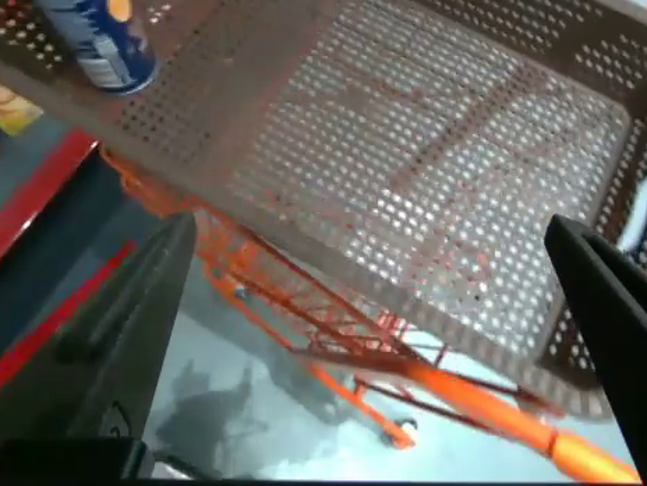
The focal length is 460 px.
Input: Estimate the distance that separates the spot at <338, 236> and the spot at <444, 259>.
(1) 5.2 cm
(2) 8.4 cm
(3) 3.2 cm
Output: 2
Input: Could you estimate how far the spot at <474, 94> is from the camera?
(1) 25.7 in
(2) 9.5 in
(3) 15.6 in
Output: 3
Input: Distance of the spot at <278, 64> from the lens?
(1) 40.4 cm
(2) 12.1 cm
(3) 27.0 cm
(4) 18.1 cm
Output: 1
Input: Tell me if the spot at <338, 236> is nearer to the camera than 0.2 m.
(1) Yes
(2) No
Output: 2
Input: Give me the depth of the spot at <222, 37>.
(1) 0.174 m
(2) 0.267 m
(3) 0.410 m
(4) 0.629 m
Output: 3
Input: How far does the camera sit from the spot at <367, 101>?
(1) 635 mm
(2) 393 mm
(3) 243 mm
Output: 2
